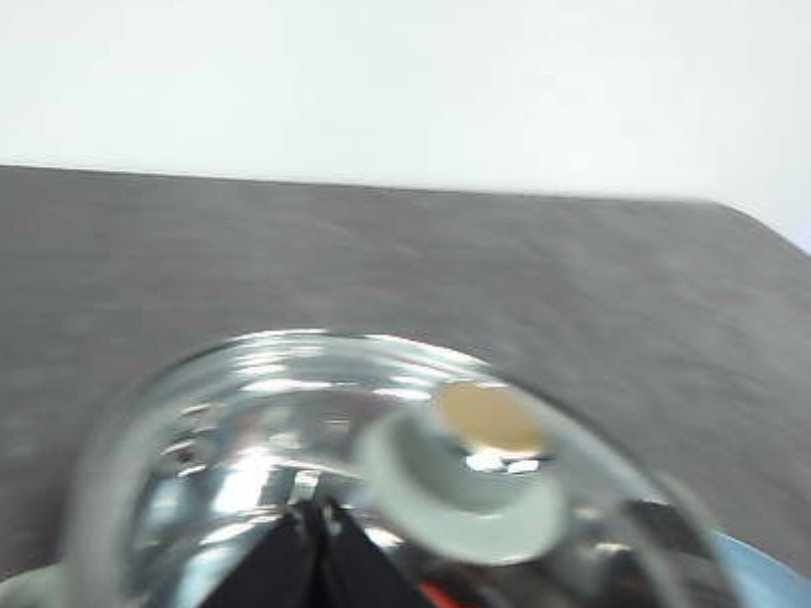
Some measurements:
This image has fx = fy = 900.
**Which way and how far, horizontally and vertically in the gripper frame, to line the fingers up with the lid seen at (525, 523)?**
2.6 in to the right; 3.1 in down

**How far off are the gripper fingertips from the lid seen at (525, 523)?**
6.6 in

